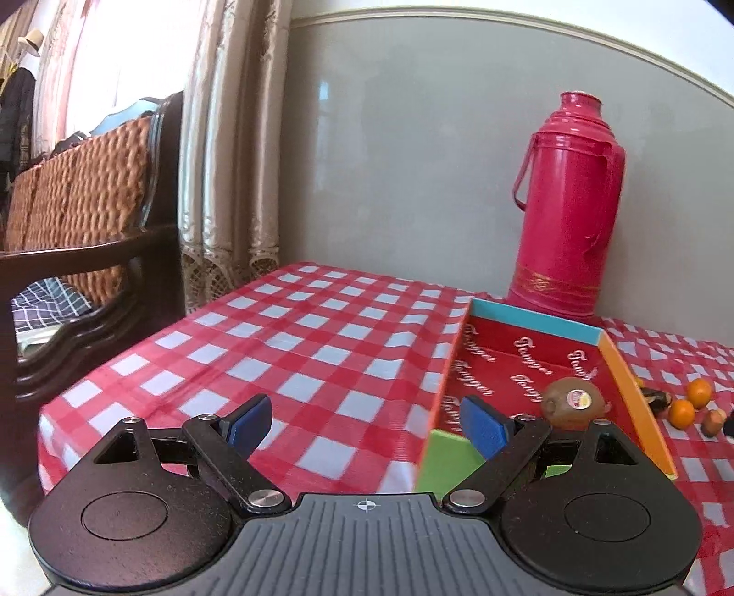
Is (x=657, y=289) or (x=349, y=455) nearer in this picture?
(x=349, y=455)

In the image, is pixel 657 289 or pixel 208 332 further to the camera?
pixel 657 289

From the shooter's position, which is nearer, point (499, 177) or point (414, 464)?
point (414, 464)

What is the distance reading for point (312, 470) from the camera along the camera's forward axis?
20.6 cm

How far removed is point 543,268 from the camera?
0.436 meters

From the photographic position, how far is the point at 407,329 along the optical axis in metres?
0.415

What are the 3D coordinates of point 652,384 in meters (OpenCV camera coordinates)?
(0.367, 0.087, 0.319)

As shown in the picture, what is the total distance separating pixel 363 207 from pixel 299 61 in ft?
1.188

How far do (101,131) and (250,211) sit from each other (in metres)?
0.706

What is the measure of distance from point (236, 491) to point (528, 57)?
70.0 centimetres

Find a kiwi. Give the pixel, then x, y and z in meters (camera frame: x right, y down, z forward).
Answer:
(573, 403), at (0.164, 0.069, 0.230)

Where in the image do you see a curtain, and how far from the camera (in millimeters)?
(229, 160), 552 millimeters

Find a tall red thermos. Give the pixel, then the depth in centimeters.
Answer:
(564,206), 38.9 centimeters

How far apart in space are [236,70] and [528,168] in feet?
1.812

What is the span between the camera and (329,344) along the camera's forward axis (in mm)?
368

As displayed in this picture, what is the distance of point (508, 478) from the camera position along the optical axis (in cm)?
6.6

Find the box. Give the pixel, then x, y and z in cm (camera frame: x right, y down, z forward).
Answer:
[532,321], at (18.6, 0.5, 35.5)

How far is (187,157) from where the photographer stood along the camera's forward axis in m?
0.538

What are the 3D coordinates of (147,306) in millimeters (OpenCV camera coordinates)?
(-481, -23, 641)

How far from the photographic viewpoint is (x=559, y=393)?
0.244 m

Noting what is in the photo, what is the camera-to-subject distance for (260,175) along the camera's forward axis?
1.954 ft
